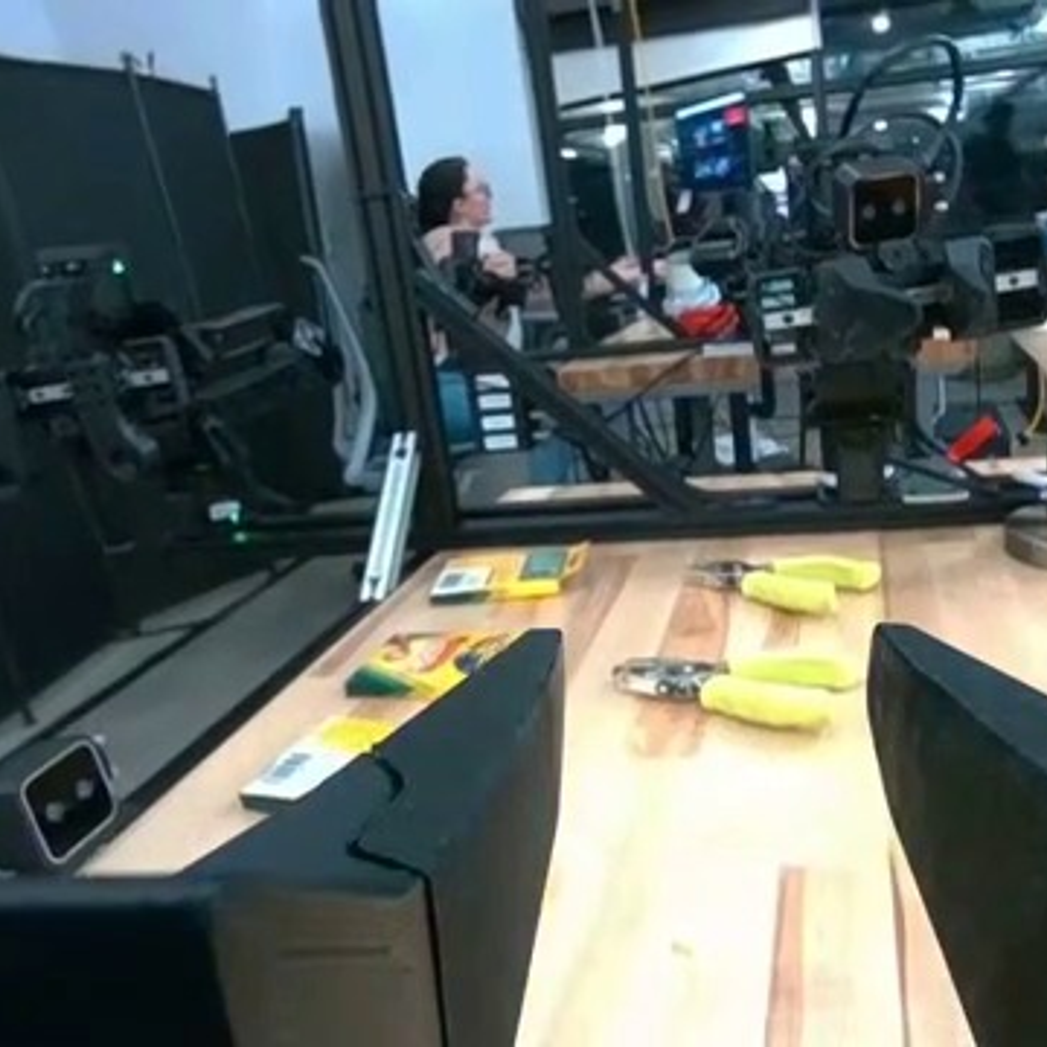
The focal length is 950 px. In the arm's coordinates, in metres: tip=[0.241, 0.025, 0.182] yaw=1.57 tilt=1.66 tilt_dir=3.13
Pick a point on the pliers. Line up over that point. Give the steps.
Pliers: at (769, 687)
Going straight down, the gripper lands: below the picture
Error right in the picture ≈ 0.028 m
Error up in the picture ≈ 0.345 m
Picture right, in the arm's axes = (cos(yaw), sin(yaw)) = (cos(1.57), sin(1.57)) = (0.001, 1.000)
Picture up, in the arm's axes = (-sin(yaw), cos(yaw)) = (-1.000, 0.001)
Move = error right · picture right + error up · picture up = 0.028 · (0.001, 1.000) + 0.345 · (-1.000, 0.001) = (-0.345, 0.028) m
New position = tip + move = (0.241, 0.025) + (-0.345, 0.028) = (-0.104, 0.053) m
Distance to move = √((-0.345)² + 0.028²) = 0.346 m
Lined up before moving (within 0.02 m)? 0.346 ≥ 0.02, so no
